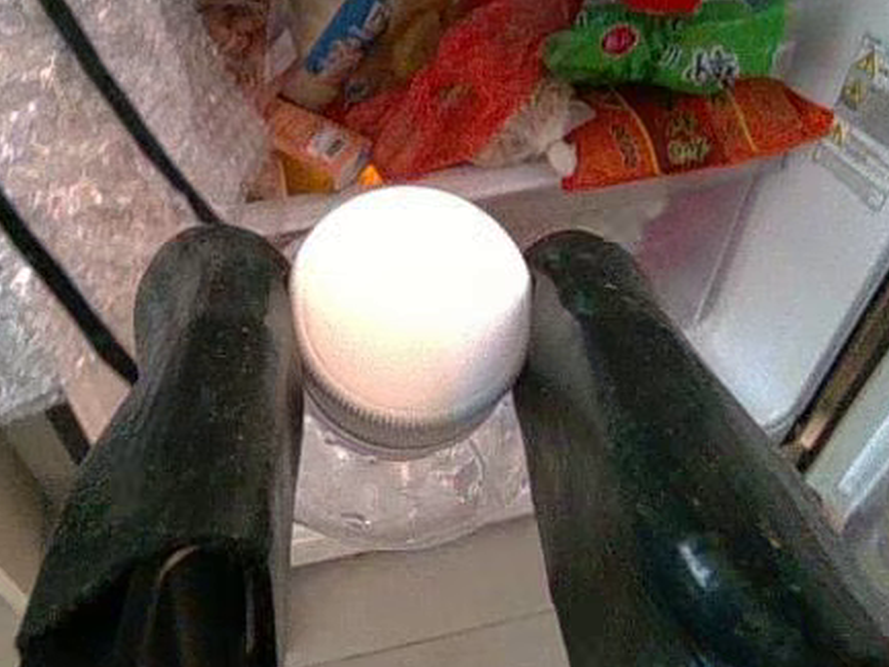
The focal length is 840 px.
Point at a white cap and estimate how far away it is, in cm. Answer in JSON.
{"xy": [409, 304], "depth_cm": 8.7}
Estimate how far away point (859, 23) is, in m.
0.604
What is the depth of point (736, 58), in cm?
59.8
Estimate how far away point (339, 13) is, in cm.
65.5
